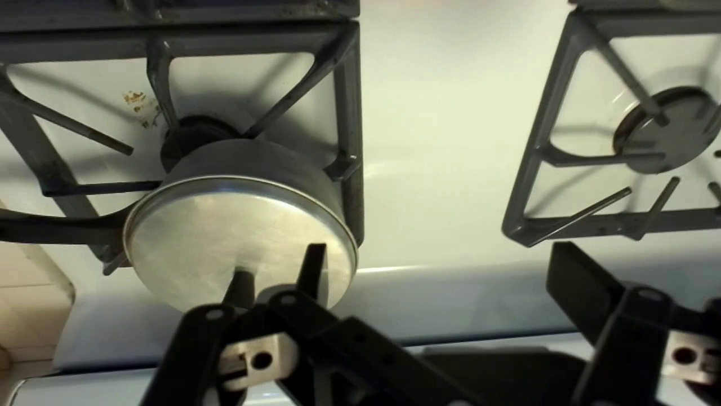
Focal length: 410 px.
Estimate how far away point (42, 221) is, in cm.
28.0
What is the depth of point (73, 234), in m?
0.286
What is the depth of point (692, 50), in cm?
31.2
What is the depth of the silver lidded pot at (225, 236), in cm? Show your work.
Actual size ≈ 14.6 cm
Opposite edges: (124, 227), (345, 221)
Size in the image = √((345 − 124)² + (227 − 221)²) = 221 px
Distance from the camera = focal length × actual size ÷ size in the image = 410 × 14.6 ÷ 221 = 27.1 cm
